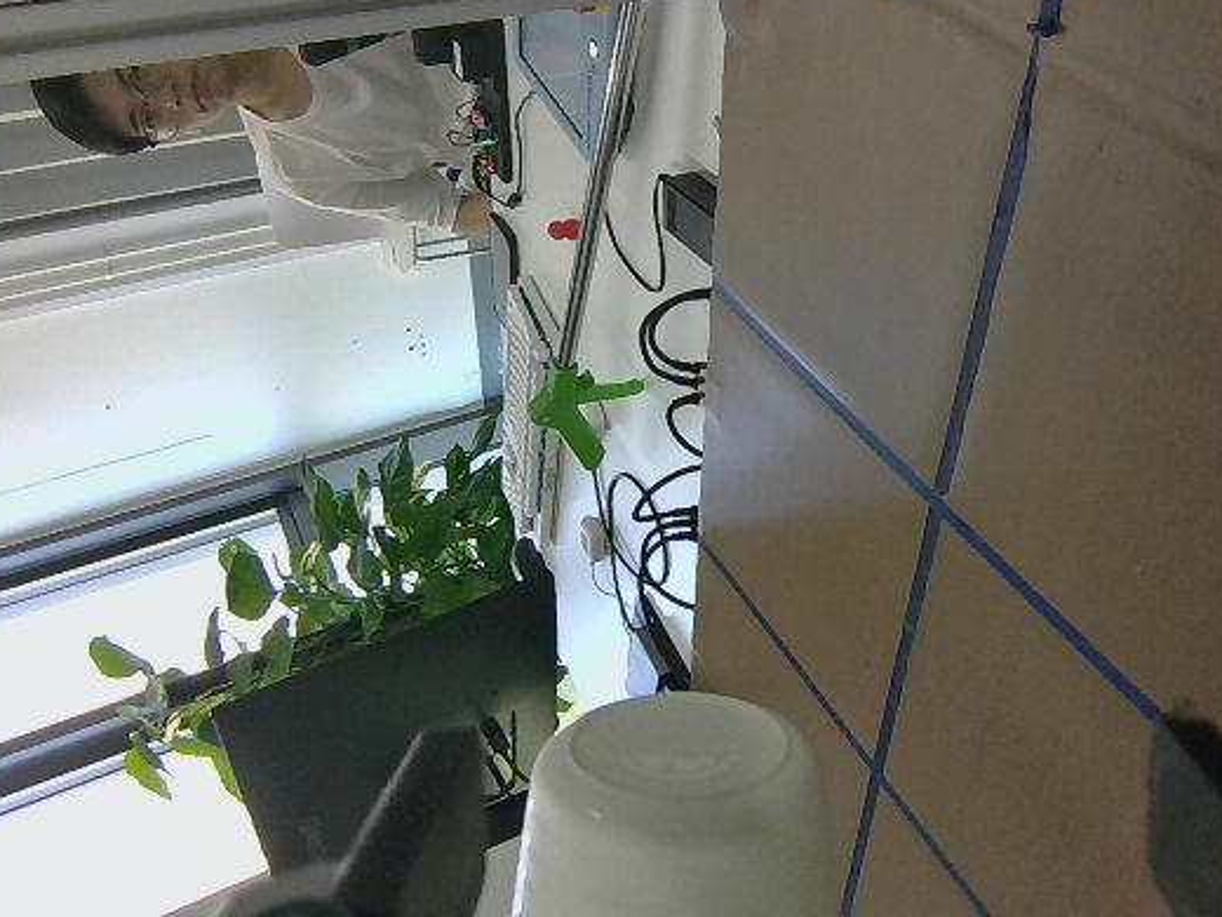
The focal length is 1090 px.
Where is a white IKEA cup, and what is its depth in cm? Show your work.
Pixel: (673, 805)
Edge pixels: (527, 805), (823, 805)
Size in the image = 823 - 527 = 296 px
Physical size ≈ 5.5 cm
Distance = focal length * physical size / size in the image = 1090 * 5.5 / 296 = 20.3 cm
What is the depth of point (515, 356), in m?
1.367
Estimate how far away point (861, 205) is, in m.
0.562
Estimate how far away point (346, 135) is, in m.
1.571
